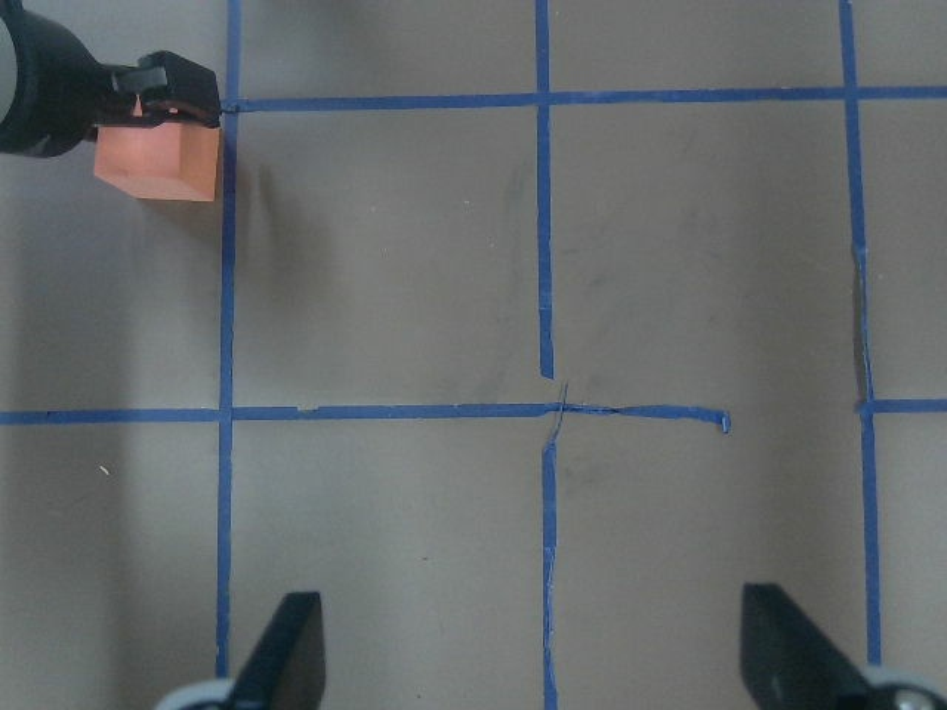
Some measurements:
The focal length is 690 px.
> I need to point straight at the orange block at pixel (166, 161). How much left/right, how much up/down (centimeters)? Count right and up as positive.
(-22.9, 15.9)
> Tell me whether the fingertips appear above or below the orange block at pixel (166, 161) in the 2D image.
below
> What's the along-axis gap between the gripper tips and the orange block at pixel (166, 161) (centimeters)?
32.8
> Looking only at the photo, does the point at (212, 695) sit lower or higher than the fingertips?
lower
